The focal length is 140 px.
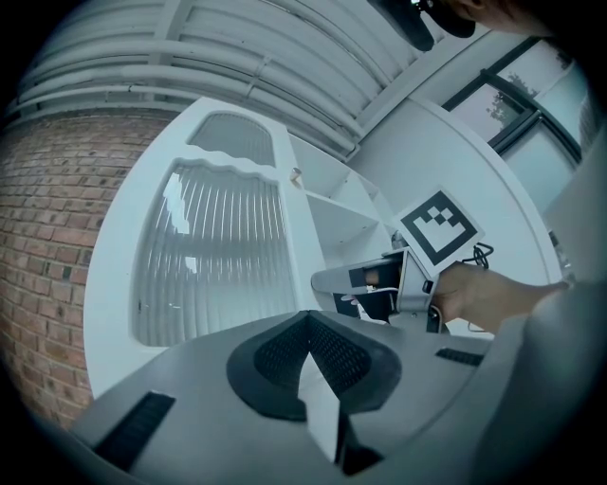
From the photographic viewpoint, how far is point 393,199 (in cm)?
103.0

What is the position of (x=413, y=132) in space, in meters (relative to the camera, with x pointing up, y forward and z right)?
(0.920, 0.852, 0.914)

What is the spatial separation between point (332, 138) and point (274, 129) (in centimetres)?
92.3

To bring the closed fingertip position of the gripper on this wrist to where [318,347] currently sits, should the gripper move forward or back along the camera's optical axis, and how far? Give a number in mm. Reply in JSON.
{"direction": "back", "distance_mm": 21}

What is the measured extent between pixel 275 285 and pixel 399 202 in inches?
46.73

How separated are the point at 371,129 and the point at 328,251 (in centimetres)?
137.0

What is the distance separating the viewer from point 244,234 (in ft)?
0.585

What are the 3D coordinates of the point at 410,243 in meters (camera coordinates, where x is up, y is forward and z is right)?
(-0.003, 0.109, 0.092)

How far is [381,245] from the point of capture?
0.527 m

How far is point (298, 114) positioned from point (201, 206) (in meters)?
1.074

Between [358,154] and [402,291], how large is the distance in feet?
5.248

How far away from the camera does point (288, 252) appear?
0.207 metres

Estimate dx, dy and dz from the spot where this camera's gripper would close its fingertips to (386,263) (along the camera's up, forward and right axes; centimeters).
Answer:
(3.0, 2.3, 7.4)

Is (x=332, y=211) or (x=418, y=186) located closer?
(x=332, y=211)

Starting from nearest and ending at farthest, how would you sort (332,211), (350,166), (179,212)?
(179,212)
(332,211)
(350,166)

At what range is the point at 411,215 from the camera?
0.372ft

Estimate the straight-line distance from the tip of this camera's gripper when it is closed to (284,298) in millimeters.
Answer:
67

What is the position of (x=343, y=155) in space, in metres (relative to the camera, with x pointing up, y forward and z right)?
(0.821, 1.231, 0.370)

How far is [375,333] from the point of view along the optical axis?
0.215ft

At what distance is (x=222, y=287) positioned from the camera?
0.472 feet

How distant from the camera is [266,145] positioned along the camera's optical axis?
291 millimetres

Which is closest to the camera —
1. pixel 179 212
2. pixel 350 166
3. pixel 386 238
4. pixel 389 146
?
pixel 179 212

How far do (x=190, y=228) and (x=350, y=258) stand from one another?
1.982ft

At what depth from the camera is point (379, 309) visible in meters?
0.178

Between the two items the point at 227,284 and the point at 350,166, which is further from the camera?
the point at 350,166

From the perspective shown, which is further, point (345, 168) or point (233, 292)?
point (345, 168)

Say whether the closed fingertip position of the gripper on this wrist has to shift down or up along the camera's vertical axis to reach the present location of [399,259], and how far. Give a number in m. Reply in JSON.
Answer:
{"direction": "up", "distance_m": 0.036}
